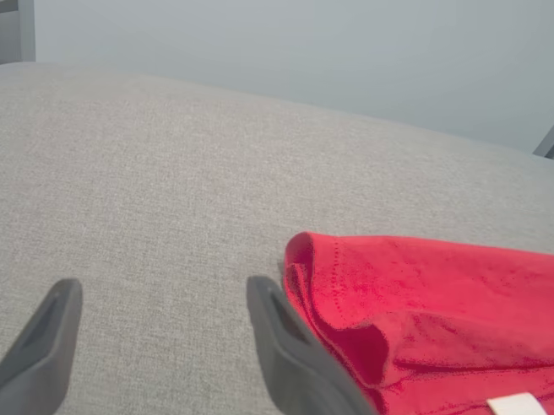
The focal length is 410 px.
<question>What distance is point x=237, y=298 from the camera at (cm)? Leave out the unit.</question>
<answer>21.9</answer>
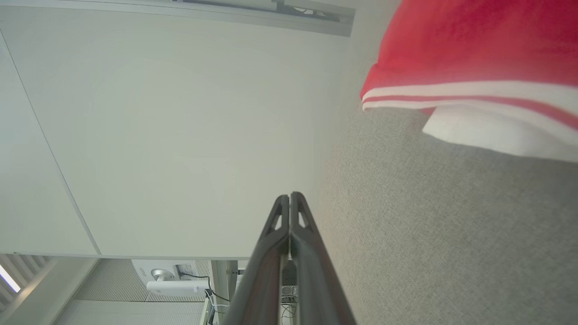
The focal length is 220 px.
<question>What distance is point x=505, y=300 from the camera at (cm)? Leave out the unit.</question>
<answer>11.9</answer>
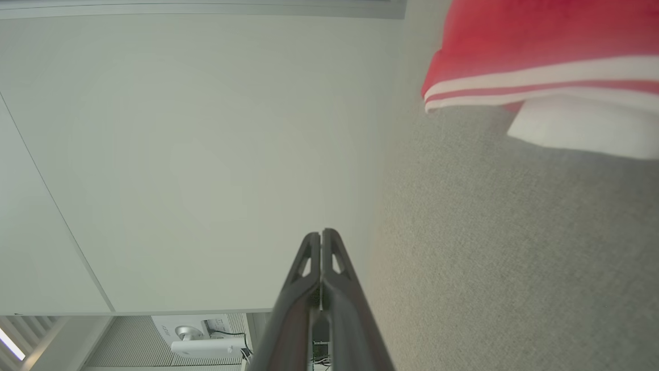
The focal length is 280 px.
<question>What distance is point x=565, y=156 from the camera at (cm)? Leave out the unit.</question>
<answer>14.6</answer>
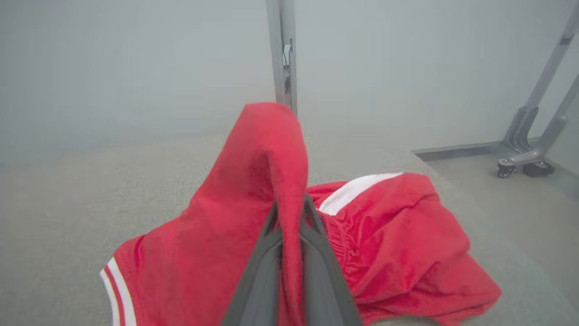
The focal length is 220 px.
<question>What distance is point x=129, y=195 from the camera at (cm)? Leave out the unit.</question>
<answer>31.3</answer>
